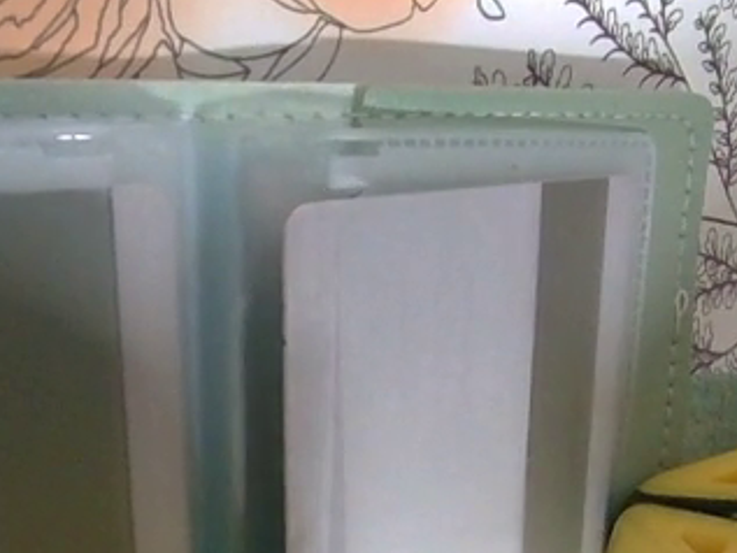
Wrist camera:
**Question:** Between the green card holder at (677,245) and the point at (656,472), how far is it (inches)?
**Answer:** 1.3

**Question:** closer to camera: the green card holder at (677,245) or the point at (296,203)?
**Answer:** point at (296,203)

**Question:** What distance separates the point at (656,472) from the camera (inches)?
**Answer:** 5.2

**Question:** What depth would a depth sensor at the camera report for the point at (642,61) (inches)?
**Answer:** 5.0

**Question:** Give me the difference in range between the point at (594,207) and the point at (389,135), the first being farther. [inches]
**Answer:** 0.8

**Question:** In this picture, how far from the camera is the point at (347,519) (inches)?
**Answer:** 3.8

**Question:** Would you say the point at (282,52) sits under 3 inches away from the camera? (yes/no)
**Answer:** no

